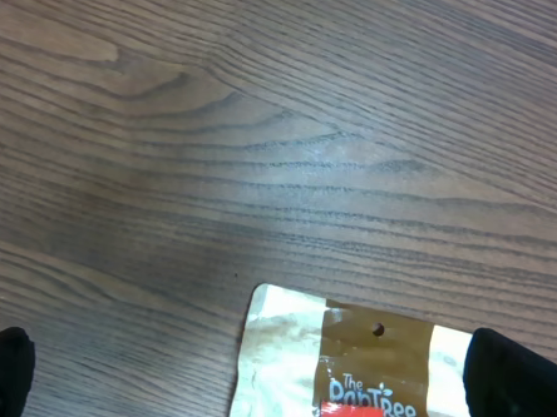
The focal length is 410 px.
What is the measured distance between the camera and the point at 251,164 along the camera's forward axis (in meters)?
0.238

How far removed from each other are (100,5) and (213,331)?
19.8 cm

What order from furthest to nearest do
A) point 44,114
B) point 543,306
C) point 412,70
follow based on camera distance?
point 543,306
point 412,70
point 44,114

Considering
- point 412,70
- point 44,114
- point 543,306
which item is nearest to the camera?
point 44,114

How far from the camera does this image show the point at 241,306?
242 millimetres

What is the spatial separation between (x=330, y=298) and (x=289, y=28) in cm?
16.2

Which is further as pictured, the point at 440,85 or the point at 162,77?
the point at 440,85

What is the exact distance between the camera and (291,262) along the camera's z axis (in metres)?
0.246

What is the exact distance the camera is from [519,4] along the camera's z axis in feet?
0.846

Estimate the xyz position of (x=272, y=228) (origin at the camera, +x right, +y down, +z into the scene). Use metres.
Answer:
(-0.004, 0.012, 0.242)

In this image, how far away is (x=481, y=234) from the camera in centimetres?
26.5

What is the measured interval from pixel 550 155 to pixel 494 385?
9.31 inches

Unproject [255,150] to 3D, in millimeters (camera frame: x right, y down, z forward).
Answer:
(-14, -34, 238)

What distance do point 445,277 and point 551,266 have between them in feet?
0.234

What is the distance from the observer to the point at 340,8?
0.240m

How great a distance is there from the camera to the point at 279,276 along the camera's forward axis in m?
0.245

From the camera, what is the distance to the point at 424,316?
0.860ft

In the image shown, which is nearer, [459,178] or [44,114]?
[44,114]

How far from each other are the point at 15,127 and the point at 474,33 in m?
0.275

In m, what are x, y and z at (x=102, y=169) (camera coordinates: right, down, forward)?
(-0.101, -0.022, 0.224)

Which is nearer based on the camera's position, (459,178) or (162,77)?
(162,77)

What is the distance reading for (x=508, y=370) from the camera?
0.079 meters

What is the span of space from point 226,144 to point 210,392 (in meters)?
0.149
